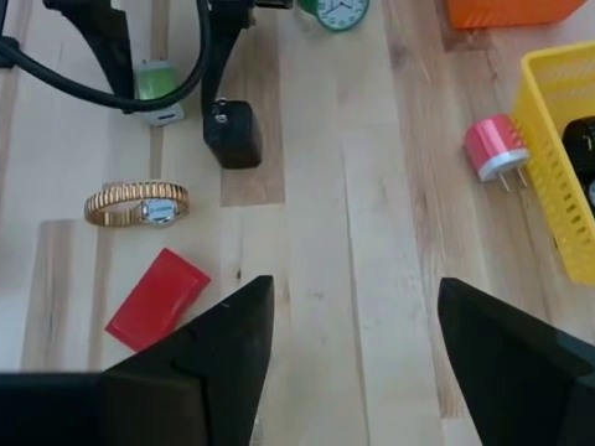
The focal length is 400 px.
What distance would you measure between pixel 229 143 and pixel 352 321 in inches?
5.49

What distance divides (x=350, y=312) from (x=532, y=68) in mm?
193

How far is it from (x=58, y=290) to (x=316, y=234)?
0.587ft

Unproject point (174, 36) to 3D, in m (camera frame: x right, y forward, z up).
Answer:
(-0.101, 0.338, 0.153)

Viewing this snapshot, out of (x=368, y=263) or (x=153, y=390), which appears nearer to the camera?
(x=153, y=390)

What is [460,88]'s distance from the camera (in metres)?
0.30

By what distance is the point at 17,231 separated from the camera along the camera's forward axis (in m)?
0.30

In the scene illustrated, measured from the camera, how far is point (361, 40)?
1.057 feet

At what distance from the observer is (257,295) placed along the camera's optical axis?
9.2 centimetres

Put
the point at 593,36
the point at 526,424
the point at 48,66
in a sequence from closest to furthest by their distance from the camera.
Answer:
the point at 526,424, the point at 593,36, the point at 48,66

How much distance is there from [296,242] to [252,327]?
19.4 cm

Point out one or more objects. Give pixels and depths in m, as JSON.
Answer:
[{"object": "pink charger", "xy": [492, 146], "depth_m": 0.256}, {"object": "yellow bin", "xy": [542, 186], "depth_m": 0.257}]

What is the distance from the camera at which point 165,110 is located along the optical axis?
30.0 centimetres

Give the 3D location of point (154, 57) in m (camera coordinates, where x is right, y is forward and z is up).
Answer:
(-0.115, 0.333, 0.134)

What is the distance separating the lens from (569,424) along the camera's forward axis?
0.184 ft

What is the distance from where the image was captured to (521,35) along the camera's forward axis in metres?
0.31

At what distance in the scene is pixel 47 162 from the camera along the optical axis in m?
0.31

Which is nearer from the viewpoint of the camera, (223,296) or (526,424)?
(526,424)
